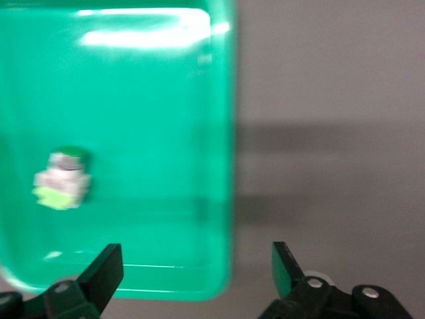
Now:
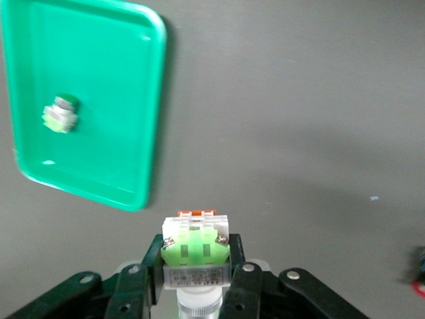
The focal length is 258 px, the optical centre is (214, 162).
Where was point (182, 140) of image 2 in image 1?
[266, 173]
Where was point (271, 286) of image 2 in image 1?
on the gripper
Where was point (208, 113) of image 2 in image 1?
[303, 123]
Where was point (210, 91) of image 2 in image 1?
[302, 87]
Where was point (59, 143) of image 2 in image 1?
[66, 224]
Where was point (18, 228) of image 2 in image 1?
out of view
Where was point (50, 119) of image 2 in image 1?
[48, 192]
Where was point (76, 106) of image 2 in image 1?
[86, 161]
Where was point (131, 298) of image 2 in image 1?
on the gripper
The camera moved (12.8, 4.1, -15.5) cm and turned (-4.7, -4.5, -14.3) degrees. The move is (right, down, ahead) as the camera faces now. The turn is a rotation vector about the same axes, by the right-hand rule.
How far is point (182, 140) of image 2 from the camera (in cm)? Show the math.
In image 1: (266, 173)
Lens distortion: small
With the camera's turn undone = (266, 173) rotated by (4.7, 4.5, 14.3) degrees = (285, 167)
Shift in x = 285 − 182 = 103 px
Pixels from centre = 285 − 214 = 71 px
Depth = (focal length × move right − pixels from centre × move ahead) ÷ shift = (258 × 12.8 − 71 × (-15.5)) ÷ 103 = (3302.4 − (-1100.5)) ÷ 103 = 4402.9 ÷ 103 = 42.7 cm
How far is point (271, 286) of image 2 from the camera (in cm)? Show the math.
In image 1: it moves with the camera, so can't triangulate
Estimated depth ≈ 11.0 cm
